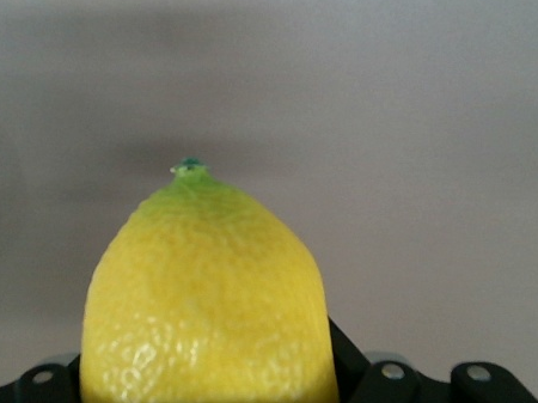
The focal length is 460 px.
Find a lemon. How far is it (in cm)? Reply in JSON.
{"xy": [206, 333], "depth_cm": 9.7}
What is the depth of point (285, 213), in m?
0.40
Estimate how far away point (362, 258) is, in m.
0.42
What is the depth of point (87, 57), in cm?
36.0
